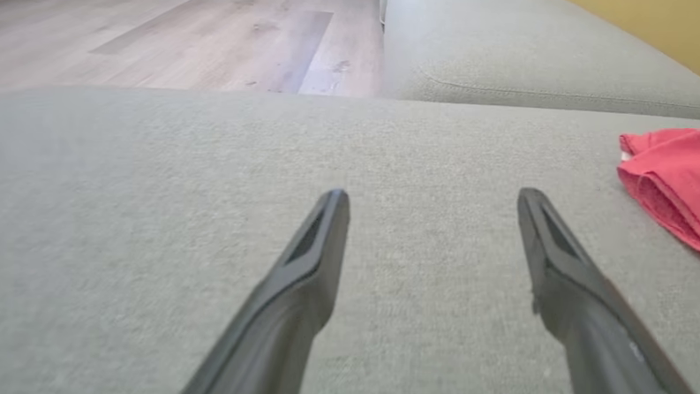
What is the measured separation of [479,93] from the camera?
57.1cm

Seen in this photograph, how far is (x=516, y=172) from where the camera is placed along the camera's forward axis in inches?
11.37

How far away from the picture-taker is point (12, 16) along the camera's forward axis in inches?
73.18

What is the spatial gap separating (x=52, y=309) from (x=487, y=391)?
18.6 centimetres

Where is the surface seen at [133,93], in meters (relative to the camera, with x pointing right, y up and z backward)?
(-0.192, 0.094, -0.418)

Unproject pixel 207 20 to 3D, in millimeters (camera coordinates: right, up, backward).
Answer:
(-615, 775, -1963)

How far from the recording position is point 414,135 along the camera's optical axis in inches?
13.31

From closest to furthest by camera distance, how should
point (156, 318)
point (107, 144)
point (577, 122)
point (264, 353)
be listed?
point (264, 353), point (156, 318), point (107, 144), point (577, 122)

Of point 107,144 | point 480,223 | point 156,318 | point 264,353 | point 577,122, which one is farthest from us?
point 577,122

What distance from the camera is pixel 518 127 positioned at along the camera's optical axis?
0.358m

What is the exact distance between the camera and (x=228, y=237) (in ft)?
0.786

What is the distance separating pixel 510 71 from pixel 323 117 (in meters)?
0.354

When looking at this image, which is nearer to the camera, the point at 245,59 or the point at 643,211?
the point at 643,211

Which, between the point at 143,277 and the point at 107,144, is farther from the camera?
the point at 107,144

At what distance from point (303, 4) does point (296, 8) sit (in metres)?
0.104

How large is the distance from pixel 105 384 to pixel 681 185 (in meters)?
0.304

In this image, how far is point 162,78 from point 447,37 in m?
1.015

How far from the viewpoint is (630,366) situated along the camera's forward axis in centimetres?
5.7

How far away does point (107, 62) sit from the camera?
1.487 metres

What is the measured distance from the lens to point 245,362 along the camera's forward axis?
66 mm

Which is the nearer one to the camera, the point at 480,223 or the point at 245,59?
the point at 480,223

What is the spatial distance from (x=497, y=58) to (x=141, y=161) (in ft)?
1.659

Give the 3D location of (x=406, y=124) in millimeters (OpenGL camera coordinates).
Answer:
(48, 62, -359)
